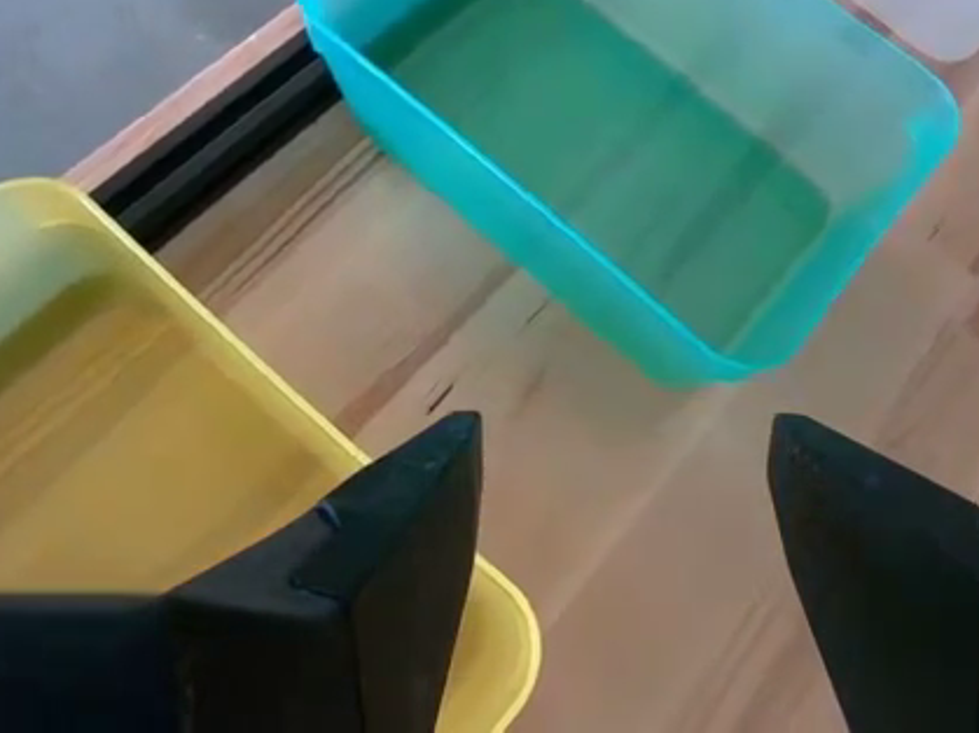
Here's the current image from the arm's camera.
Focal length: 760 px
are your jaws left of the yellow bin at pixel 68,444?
Nope.
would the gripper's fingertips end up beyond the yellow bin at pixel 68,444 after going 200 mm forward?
Yep.
